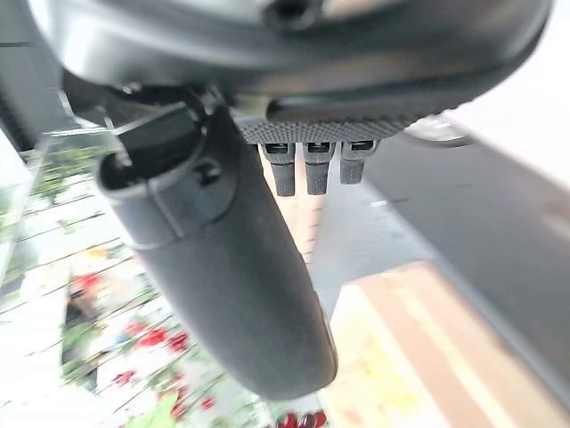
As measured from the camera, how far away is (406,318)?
1.169 feet

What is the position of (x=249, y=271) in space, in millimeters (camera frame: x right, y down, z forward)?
(-8, 11, 61)

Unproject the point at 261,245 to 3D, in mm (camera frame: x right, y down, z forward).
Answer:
(-5, 6, 62)

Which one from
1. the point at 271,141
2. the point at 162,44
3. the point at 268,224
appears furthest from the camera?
the point at 271,141

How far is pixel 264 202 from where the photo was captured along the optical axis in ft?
0.21

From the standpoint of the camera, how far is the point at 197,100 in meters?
0.05

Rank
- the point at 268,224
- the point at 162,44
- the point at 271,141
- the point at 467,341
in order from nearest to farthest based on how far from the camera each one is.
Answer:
the point at 162,44, the point at 268,224, the point at 271,141, the point at 467,341

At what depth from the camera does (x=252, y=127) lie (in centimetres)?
7.8

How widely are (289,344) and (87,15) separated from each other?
0.259 feet

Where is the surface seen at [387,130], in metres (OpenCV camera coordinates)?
(0.029, -0.025, 0.075)

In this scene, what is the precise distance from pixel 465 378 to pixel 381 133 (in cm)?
35.6

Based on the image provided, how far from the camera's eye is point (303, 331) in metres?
0.07

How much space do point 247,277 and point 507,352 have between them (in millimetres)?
411

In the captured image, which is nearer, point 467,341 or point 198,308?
point 198,308

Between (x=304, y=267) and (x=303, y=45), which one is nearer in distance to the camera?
(x=303, y=45)

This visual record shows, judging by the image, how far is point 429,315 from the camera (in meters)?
0.36

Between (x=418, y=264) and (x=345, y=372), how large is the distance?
29.3cm

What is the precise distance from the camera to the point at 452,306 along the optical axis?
367mm

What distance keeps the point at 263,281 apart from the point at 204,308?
1.5cm

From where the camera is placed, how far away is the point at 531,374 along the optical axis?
30.4 centimetres

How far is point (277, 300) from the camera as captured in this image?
67 mm

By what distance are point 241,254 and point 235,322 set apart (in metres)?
0.02

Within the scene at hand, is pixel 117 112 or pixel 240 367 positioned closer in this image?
pixel 117 112
